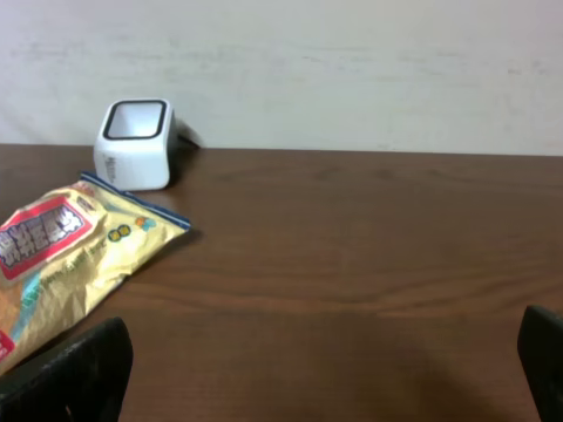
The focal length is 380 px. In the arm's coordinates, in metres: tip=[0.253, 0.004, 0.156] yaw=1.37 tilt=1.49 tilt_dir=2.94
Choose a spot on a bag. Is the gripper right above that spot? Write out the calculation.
Bag: at (60, 272)
Where the gripper would land: below the picture
Offset right in the picture ≈ -0.200 m
Offset up in the picture ≈ 0.167 m
Picture right, in the arm's axes = (cos(yaw), sin(yaw)) = (cos(1.37), sin(1.37)) = (0.199, 0.980)
Picture up, in the arm's axes = (-sin(yaw), cos(yaw)) = (-0.980, 0.199)
Move = offset right * picture right + offset up * picture up = -0.200 * (0.199, 0.980) + 0.167 * (-0.980, 0.199) = (-0.203, -0.163) m
Goal = tip + move = (0.253, 0.004) + (-0.203, -0.163) = (0.050, -0.159) m
Distance to move = sqrt((-0.203)^2 + (-0.163)^2) = 0.260 m
Lined up (within 0.02 m)? 0.260 >= 0.02, so no
